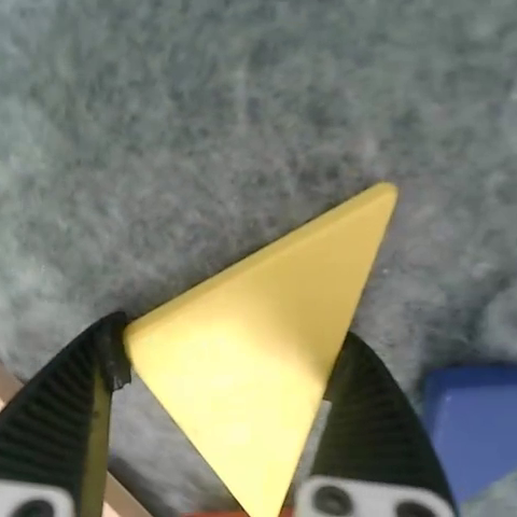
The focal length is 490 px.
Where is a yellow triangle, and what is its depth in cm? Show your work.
Position in the image: (235, 355)
Endpoints: (178, 296), (335, 355)
Apparent size = sqrt((335 - 178)**2 + (355 - 296)**2) = 168 px
Real size ~ 3.6 cm
Depth = focal length * real size / apparent size = 490 * 3.6 / 168 = 10.5 cm
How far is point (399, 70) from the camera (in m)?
0.092
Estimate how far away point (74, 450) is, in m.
0.085
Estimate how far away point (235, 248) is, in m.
0.110
